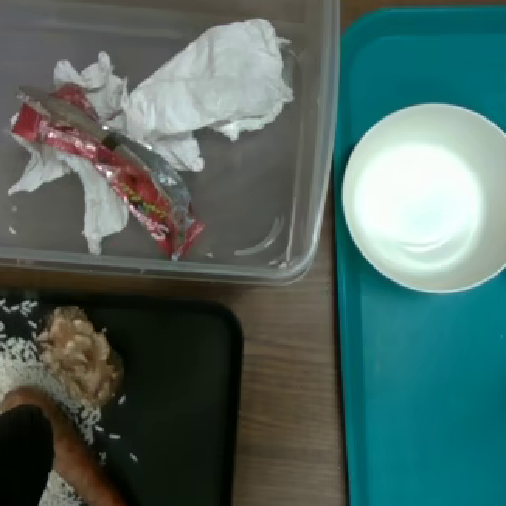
[request] How far away is the black tray located at (176, 339) from the hand's fingertips?
[reply] Roughly 263 millimetres
